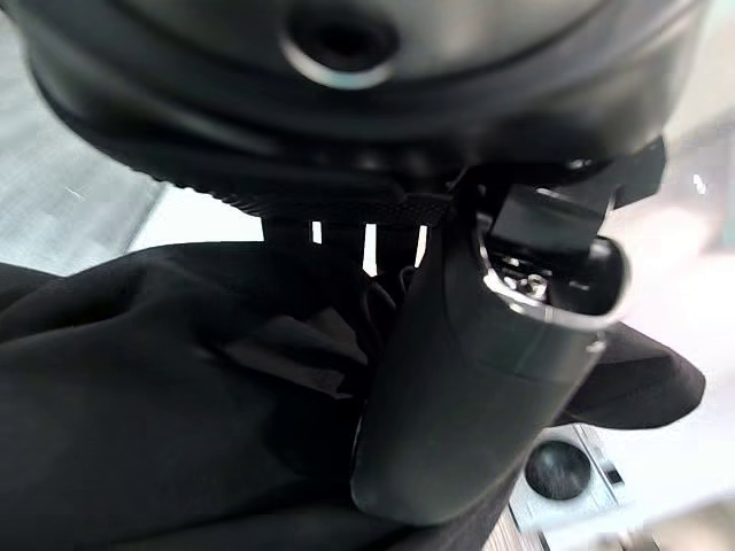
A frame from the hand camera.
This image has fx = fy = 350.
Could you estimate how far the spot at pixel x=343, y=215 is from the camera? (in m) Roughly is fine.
Approx. 0.09 meters.

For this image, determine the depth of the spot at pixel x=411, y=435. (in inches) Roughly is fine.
Approx. 3 inches.

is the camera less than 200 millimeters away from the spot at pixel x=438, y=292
Yep.

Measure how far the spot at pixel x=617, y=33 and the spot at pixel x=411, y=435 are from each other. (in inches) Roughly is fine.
Approx. 3 inches.

